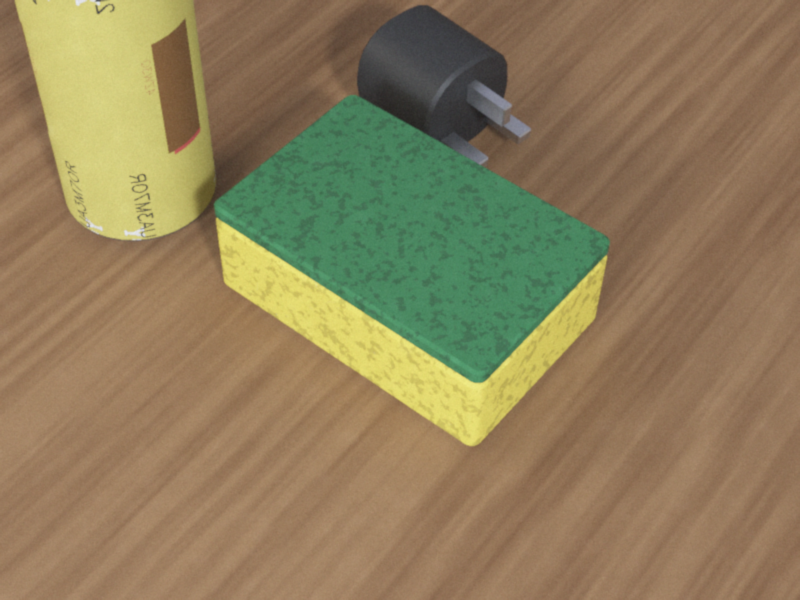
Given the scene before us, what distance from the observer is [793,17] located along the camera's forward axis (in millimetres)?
552

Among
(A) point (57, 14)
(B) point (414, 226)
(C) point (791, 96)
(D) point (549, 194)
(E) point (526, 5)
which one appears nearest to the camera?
(A) point (57, 14)

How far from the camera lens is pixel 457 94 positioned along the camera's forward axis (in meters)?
0.476

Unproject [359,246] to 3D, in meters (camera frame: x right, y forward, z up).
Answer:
(-0.012, 0.416, 0.016)

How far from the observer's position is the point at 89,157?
0.434 m

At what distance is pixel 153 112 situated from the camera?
42.3 cm

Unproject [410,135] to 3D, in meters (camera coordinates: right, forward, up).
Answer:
(0.003, 0.448, 0.054)

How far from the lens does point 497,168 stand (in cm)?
49.4

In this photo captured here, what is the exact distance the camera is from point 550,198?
19.07 inches

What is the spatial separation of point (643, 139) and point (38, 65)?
0.726 feet

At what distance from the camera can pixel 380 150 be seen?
0.443 metres

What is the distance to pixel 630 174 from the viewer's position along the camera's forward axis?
19.40 inches

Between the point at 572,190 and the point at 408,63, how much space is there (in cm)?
7.5

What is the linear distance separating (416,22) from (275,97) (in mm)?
66

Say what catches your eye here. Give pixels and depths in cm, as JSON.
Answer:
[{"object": "sponge", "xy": [412, 264], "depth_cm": 41.1}]

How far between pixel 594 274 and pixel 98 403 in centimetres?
16.1

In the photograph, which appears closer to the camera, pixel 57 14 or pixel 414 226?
pixel 57 14

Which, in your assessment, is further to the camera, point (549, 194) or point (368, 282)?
point (549, 194)
